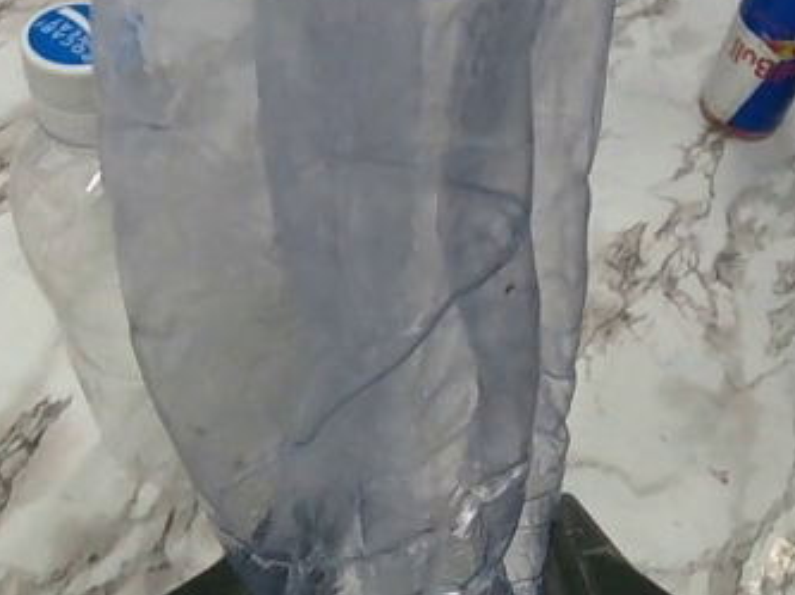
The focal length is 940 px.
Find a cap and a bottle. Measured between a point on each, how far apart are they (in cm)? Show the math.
Cap: at (56, 37), depth ~ 23.4 cm
Bottle: at (63, 216), depth ~ 26.3 cm
Difference in the image plane ~ 4.1 cm
Depth difference = 26.3 - 23.4 = 2.9 cm
Total distance = sqrt(difference in the image plane**2 + depth difference**2) = sqrt(4.1**2 + 2.9**2) = 5.0 cm
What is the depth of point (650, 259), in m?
0.505
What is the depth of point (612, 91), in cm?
56.7
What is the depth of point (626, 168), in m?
0.536
